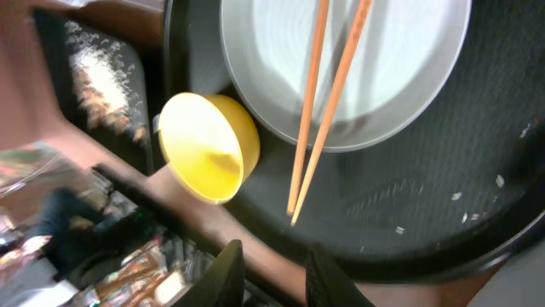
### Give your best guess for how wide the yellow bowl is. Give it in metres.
approximately 0.115 m

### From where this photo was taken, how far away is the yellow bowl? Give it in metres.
approximately 0.341 m

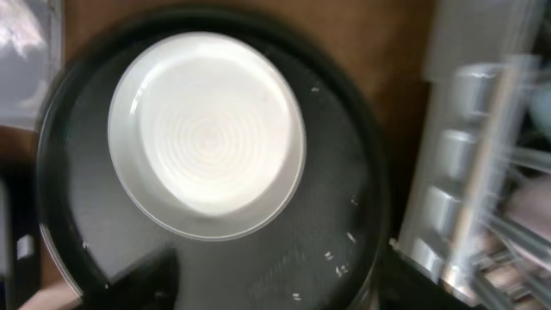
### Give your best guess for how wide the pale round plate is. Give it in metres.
approximately 0.191 m

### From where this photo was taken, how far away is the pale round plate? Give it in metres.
approximately 0.274 m

